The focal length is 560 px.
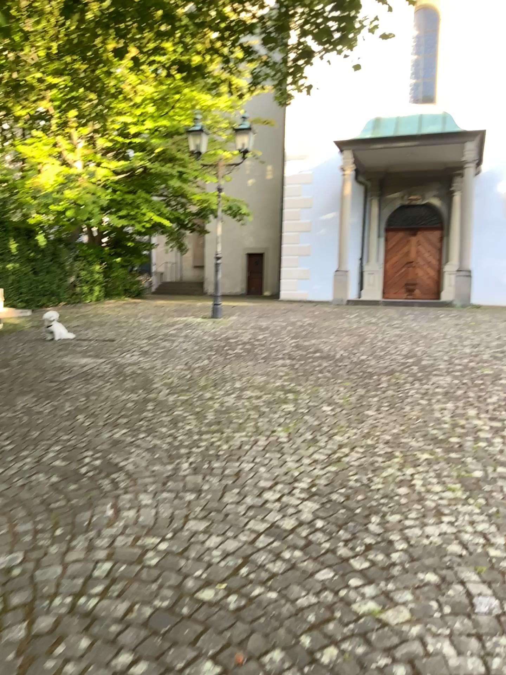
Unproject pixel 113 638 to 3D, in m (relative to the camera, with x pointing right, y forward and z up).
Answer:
(-0.45, 1.80, -0.99)

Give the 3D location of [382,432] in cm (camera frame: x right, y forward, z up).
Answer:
(85, 367, -67)

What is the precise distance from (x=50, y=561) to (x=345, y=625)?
3.86ft

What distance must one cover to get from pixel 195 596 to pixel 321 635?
0.47 meters

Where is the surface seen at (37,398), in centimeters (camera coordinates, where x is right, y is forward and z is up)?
(-184, 479, -58)

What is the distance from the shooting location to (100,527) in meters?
2.46

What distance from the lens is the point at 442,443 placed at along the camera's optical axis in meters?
3.42

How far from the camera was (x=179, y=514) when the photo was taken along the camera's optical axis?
2557 mm

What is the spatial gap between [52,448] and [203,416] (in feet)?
3.49

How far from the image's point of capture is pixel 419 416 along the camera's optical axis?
398 centimetres

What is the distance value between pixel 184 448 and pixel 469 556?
1781 mm

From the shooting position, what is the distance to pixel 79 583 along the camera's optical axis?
208cm

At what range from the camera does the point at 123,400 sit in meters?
4.62

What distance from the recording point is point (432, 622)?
5.91ft

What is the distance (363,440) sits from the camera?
3516mm

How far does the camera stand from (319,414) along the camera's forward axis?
4.09m
